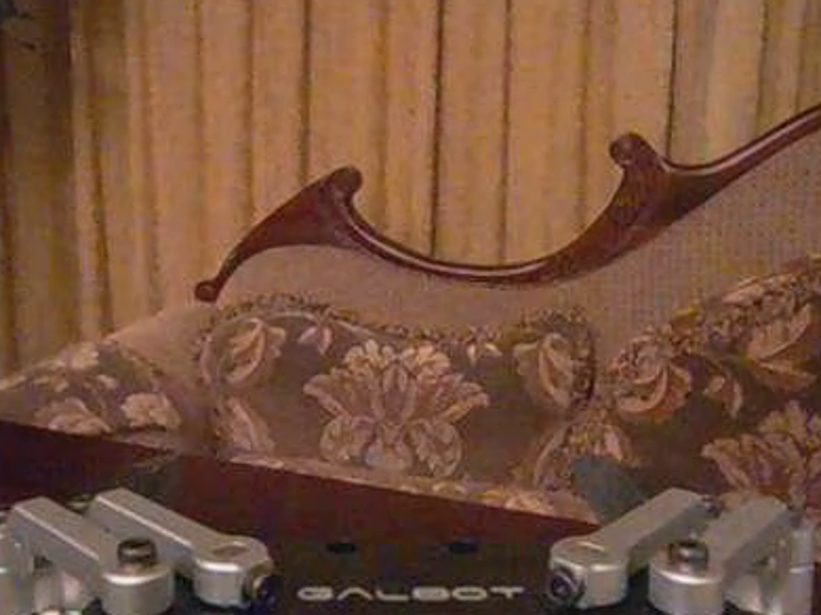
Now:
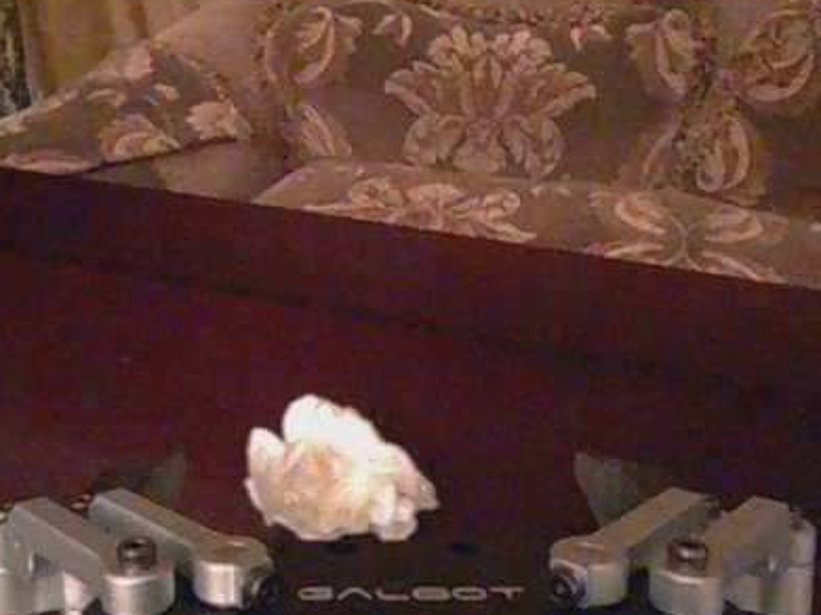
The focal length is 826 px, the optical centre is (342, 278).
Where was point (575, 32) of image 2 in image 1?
[471, 349]
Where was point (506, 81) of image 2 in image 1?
[411, 388]
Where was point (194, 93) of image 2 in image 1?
[132, 385]
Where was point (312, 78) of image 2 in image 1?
[241, 379]
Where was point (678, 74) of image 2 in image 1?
[560, 388]
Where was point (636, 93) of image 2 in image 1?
[525, 403]
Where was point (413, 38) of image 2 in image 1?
[332, 348]
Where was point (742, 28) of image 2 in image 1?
[614, 351]
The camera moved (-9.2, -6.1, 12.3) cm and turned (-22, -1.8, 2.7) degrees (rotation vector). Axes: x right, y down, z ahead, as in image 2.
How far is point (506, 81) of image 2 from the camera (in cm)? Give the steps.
In image 1: (411, 388)
Lens distortion: small
Without the rotation = (411, 388) rotated by (22, 1.8, -2.7) degrees = (437, 61)
Parallax in x = 437 - 506 = -69 px
Pixels from centre = 437 - 342 = 95 px
Depth = (focal length · move right - pixels from centre · move ahead) / parallax = (826 · (-9.2) - 95 · 12.3) / (-69) = (-7599.2 - 1168.5) / (-69) = -8767.7 / (-69) = 127.1 cm
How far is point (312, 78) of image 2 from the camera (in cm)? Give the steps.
In image 1: (241, 379)
Lens distortion: small
Without the rotation = (241, 379) rotated by (22, 1.8, -2.7) degrees = (263, 61)
Parallax in x = 263 - 312 = -49 px
Pixels from centre = 263 - 342 = -79 px
Depth = (focal length · move right - pixels from centre · move ahead) / parallax = (826 · (-9.2) - (-79) · 12.3) / (-49) = (-7599.2 - (-971.7)) / (-49) = -6627.5 / (-49) = 135.3 cm
